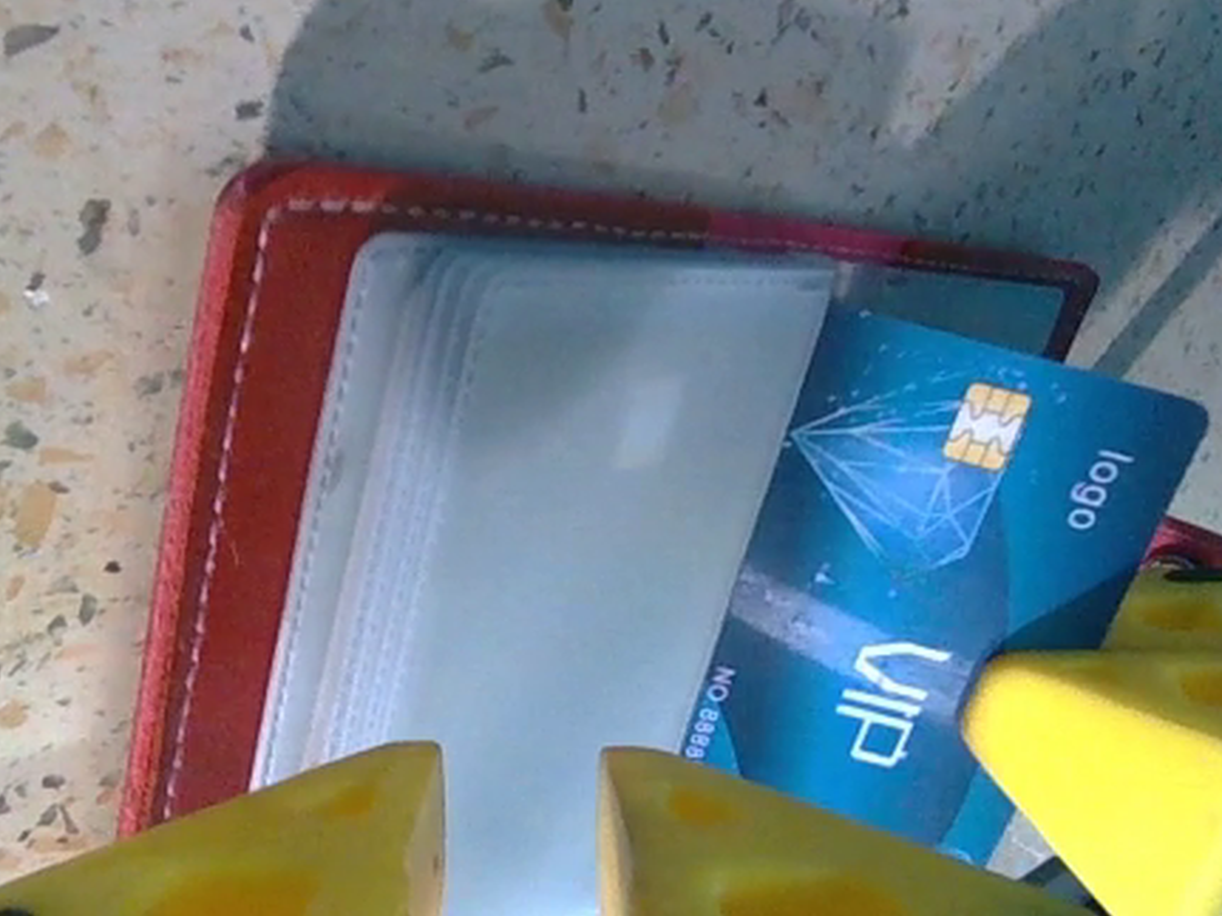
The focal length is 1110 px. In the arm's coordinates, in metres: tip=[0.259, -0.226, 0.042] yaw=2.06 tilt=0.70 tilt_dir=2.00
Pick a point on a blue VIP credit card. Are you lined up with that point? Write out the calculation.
Blue VIP credit card: pixel (931, 571)
Going straight down, the gripper lands at: (393, 681)
Offset right in the image ~ 0.072 m
Offset up in the image ~ -0.014 m (measured parallel to the ground, though from here the point appears above the landing spot)
Image right, in the arm's axes = (cos(yaw), sin(yaw)) = (cos(2.06), sin(2.06)) = (-0.470, 0.883)
Image up, in the arm's axes = (-sin(yaw), cos(yaw)) = (-0.883, -0.470)
Move = offset right * image right + offset up * image up = 0.072 * (-0.470, 0.883) + (-0.014) * (-0.883, -0.470) = (-0.021, 0.070) m
Goal = tip + move = (0.259, -0.226) + (-0.021, 0.070) = (0.238, -0.156) m
Distance to move = sqrt((-0.021)**2 + 0.070**2) = 0.073 m
Lined up (within 0.02 m)? 0.073 >= 0.02, so no
